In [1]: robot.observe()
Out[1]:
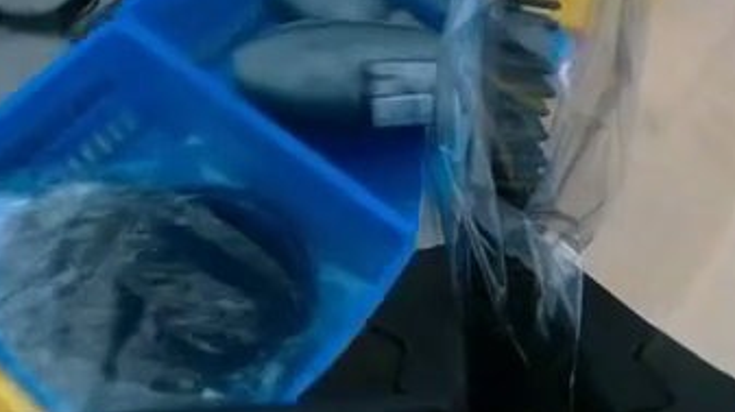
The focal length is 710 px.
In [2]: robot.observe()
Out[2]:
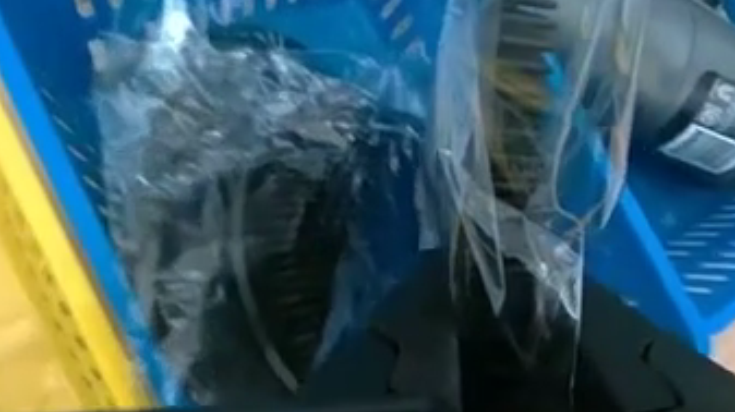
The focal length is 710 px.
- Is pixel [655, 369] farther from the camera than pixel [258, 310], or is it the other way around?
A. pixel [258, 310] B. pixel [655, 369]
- A.
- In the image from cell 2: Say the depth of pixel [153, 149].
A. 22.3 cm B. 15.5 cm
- B.
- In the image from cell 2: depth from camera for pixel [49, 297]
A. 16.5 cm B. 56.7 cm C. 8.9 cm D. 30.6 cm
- A.
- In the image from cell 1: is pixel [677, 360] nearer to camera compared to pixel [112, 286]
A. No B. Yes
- B.
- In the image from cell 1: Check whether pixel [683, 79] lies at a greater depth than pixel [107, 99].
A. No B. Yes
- B.
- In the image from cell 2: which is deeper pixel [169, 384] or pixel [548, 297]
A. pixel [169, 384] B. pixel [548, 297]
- A.
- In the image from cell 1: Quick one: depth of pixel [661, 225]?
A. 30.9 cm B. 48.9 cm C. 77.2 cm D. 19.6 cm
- A.
